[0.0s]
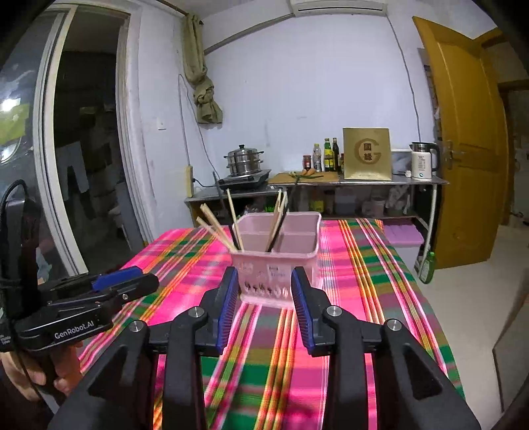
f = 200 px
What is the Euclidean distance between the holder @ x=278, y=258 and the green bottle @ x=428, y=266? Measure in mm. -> 1356 mm
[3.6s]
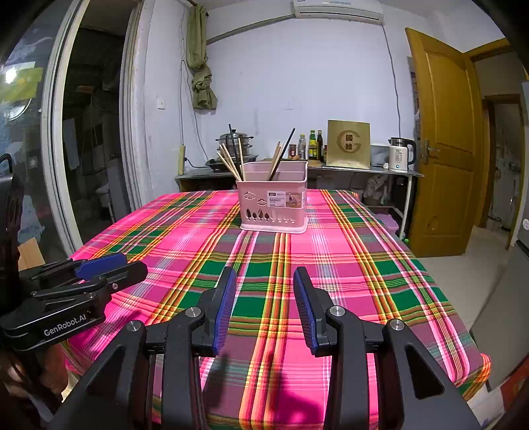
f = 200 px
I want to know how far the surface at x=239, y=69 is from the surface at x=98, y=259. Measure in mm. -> 1953 mm
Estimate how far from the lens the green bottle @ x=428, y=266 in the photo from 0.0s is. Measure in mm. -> 1031 mm
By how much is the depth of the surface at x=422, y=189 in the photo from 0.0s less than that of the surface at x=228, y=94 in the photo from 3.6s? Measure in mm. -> 402 mm
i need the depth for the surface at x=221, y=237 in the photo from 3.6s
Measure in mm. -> 413 mm
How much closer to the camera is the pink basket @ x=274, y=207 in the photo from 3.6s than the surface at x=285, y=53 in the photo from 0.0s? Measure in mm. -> 825 mm
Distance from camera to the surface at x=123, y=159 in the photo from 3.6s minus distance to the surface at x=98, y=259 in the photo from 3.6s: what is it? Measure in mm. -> 1039 mm
